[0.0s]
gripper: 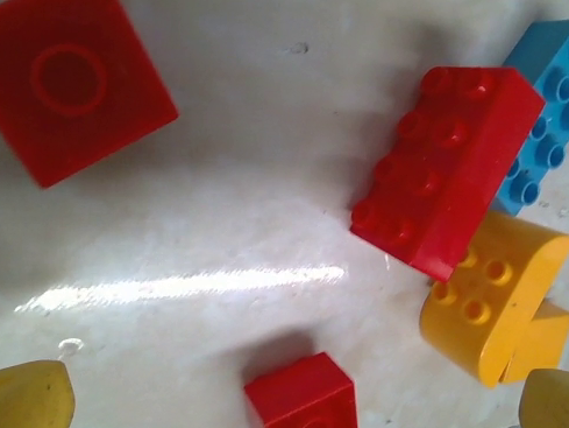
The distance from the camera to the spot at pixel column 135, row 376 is 13.8cm.
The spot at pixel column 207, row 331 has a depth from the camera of 14.4cm.
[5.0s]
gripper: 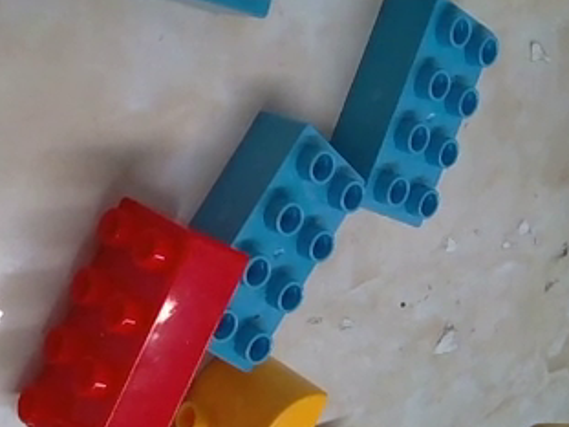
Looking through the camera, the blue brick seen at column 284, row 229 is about 19.1cm away.
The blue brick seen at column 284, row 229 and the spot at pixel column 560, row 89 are 16.4cm apart.
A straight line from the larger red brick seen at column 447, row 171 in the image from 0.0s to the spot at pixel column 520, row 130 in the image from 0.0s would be 2.7cm long.
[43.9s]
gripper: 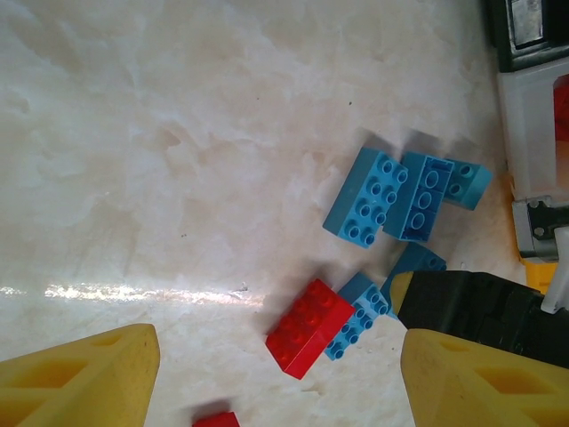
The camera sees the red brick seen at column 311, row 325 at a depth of 24.0cm.
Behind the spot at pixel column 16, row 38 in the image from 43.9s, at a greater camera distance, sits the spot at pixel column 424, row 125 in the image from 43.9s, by 11.5cm.
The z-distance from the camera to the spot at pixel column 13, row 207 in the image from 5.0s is 16.0cm.
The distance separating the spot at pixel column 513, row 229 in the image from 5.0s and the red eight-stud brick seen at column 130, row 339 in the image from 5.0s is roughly 19.8cm.
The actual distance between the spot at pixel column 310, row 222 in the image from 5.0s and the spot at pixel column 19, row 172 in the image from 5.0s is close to 8.0cm.
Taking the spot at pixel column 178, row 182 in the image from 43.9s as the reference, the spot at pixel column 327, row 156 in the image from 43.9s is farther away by 3.7cm.
